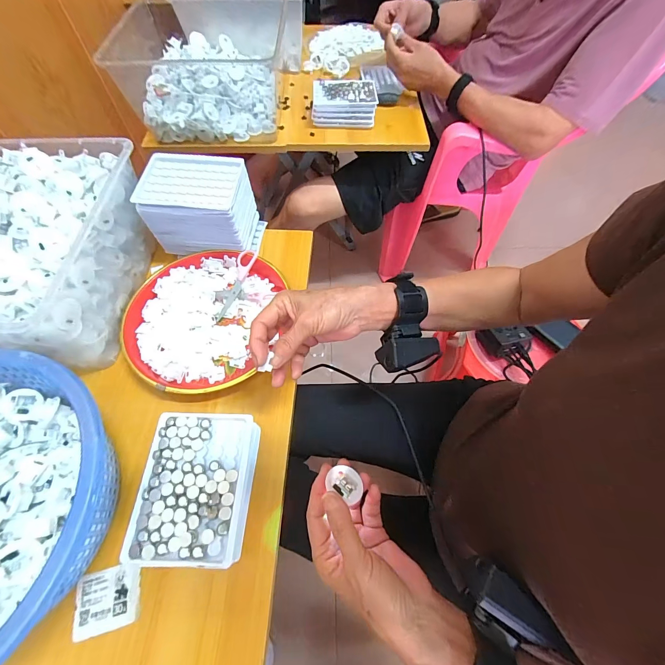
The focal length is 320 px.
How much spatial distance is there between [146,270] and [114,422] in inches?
8.83

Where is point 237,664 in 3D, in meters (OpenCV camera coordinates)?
(-0.082, 0.287, 0.276)

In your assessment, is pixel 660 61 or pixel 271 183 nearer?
pixel 660 61

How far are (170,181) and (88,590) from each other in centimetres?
46.9

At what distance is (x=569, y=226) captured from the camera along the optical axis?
6.657 ft

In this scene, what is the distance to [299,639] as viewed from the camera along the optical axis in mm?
662

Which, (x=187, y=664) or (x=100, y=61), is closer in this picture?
(x=187, y=664)

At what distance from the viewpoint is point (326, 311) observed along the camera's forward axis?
301 mm

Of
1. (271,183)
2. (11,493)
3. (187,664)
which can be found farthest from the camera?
(271,183)

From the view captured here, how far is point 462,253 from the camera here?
47.02 inches

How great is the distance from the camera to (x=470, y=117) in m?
0.659

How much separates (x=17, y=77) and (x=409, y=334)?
1.030 meters

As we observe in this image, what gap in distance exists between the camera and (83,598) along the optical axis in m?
0.303

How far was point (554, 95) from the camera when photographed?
0.596 m

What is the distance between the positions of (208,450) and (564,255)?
0.391 m

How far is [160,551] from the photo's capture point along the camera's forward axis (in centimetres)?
27.5

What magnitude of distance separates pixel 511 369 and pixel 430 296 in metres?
0.421

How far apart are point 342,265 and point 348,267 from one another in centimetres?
2.3

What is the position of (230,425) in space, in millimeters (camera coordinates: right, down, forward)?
(-107, 97, 335)

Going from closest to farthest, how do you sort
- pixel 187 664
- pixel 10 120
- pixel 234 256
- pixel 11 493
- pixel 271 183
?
pixel 187 664 → pixel 11 493 → pixel 234 256 → pixel 10 120 → pixel 271 183

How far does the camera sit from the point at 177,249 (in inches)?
19.09

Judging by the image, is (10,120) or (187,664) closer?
(187,664)

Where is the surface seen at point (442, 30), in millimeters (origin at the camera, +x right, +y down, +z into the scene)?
(275, -757, 803)
